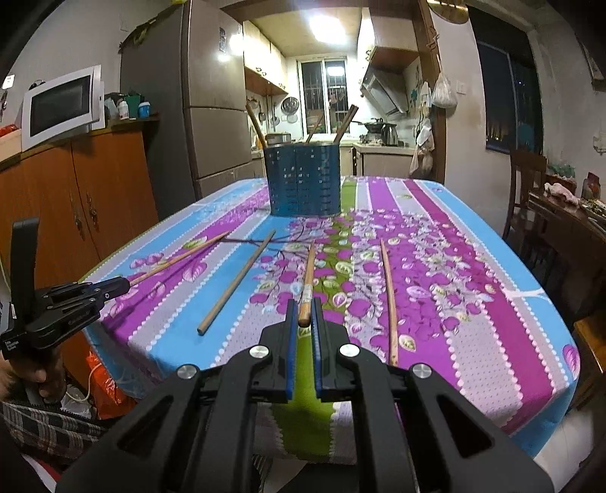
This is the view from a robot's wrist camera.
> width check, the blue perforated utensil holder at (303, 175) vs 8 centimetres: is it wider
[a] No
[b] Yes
[b]
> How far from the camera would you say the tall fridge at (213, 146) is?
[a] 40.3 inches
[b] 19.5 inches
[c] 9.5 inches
[a]
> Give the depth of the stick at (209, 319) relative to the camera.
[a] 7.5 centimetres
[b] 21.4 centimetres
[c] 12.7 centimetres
[b]
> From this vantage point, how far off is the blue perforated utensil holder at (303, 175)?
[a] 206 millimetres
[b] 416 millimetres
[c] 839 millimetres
[b]
